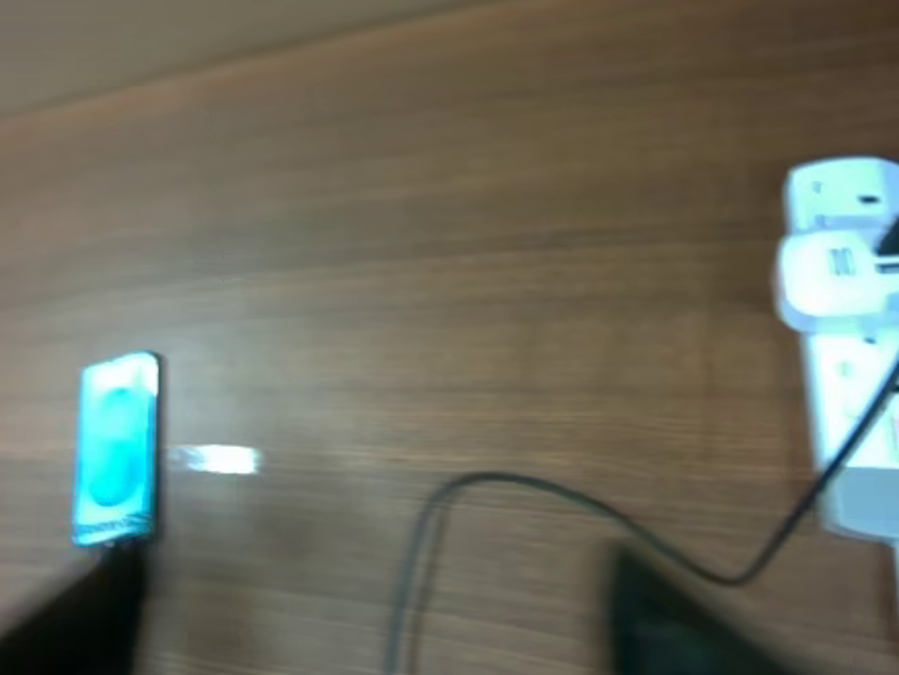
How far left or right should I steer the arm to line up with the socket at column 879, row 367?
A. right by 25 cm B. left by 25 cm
A

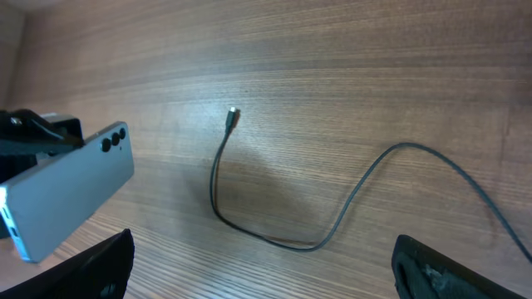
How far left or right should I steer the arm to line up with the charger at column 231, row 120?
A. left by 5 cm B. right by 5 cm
A

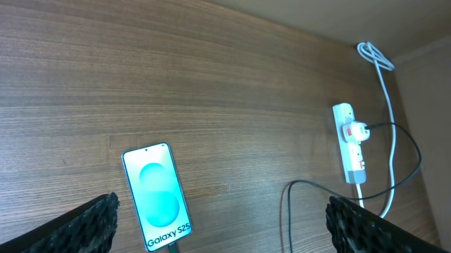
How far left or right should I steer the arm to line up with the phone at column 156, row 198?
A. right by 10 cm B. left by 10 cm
B

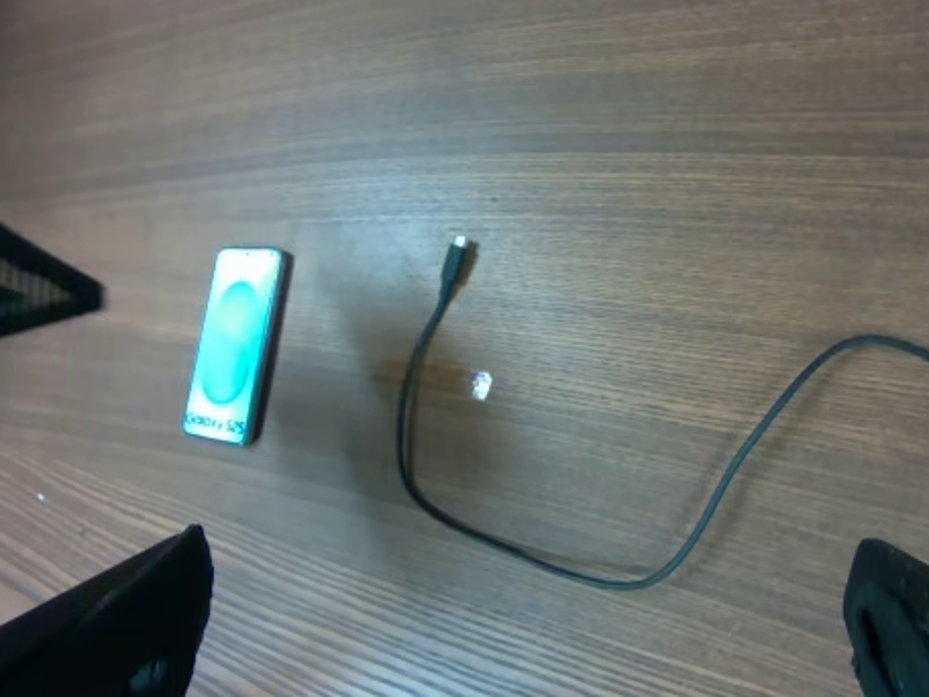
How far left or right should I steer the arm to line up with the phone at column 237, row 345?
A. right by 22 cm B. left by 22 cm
B

